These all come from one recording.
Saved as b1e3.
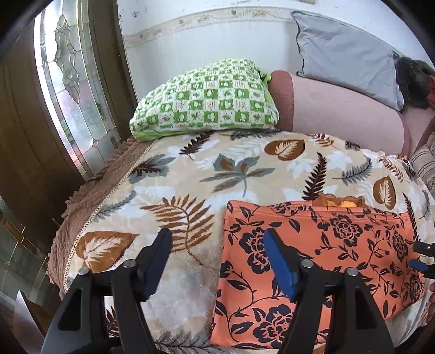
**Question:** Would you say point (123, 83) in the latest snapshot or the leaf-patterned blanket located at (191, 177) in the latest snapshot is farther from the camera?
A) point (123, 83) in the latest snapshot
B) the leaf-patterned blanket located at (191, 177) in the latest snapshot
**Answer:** A

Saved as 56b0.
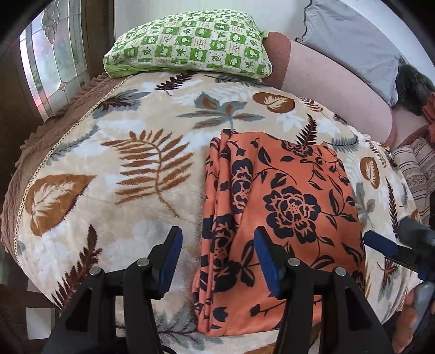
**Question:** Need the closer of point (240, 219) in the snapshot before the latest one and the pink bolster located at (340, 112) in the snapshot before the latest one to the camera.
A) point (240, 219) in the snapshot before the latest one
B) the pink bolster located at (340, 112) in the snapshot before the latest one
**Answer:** A

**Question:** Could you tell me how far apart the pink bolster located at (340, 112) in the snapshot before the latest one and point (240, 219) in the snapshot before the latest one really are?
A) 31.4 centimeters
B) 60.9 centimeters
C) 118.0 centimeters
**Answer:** B

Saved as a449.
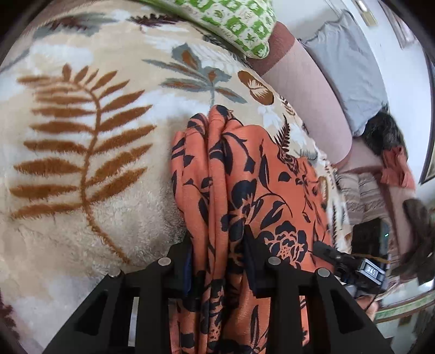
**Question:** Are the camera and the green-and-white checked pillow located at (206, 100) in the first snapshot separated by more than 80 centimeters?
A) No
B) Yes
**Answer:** A

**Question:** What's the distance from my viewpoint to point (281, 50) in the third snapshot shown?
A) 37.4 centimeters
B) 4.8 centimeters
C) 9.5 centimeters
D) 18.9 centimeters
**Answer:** A

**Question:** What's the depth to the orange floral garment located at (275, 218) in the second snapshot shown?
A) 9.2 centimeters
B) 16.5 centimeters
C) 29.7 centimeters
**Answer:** B

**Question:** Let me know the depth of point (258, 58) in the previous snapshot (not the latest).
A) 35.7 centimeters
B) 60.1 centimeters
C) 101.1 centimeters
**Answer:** A

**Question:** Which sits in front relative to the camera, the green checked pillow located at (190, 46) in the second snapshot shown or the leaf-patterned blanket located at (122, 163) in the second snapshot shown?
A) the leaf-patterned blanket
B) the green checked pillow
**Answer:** A

